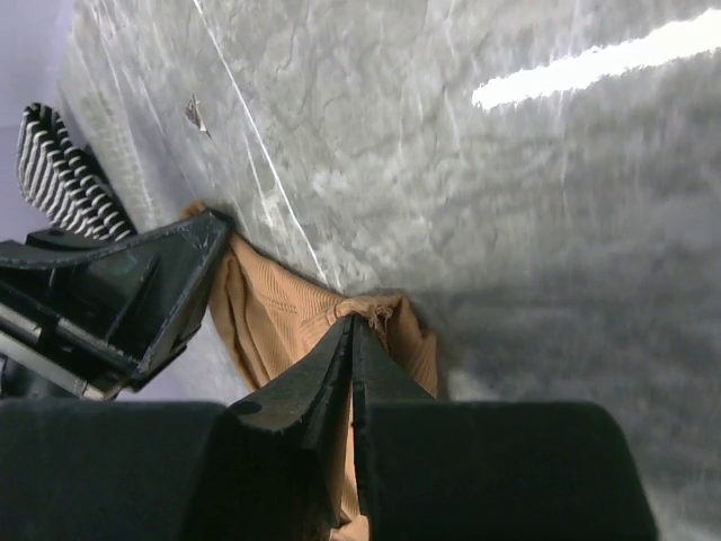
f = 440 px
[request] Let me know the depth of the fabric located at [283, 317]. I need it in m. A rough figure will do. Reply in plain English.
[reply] Looks like 0.21 metres.
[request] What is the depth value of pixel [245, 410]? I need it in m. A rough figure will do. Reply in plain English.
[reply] The depth is 0.07 metres.
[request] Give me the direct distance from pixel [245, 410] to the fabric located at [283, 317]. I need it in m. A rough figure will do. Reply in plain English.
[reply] They're about 0.14 metres apart.
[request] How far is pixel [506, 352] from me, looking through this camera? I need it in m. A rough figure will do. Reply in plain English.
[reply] About 0.11 metres.
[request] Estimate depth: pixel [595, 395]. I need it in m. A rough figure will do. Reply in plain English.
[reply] Estimated at 0.10 metres.
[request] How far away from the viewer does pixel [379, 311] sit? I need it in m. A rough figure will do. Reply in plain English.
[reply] The depth is 0.14 metres.
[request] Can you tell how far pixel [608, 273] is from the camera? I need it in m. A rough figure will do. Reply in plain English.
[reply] Pixel [608, 273] sits about 0.08 metres away.
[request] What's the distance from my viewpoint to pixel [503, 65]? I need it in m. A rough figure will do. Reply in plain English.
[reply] I'd say 0.08 metres.
